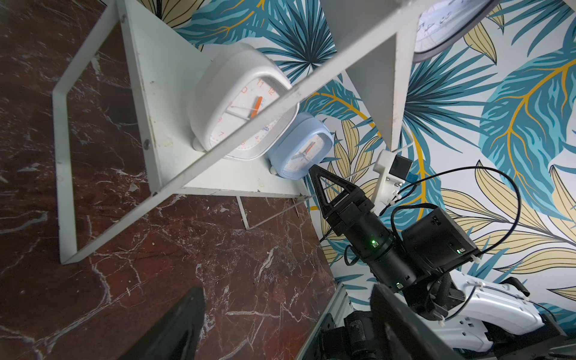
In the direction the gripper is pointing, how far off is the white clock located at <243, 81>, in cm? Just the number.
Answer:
10.1
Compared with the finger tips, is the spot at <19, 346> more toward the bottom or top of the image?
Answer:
bottom
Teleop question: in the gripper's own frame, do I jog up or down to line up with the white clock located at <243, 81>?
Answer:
up
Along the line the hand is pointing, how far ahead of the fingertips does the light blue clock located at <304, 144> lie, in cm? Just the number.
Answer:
21.1
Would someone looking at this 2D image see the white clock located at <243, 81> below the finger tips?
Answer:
no
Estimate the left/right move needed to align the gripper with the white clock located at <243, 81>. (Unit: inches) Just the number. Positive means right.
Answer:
-1.3
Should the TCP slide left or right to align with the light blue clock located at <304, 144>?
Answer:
right
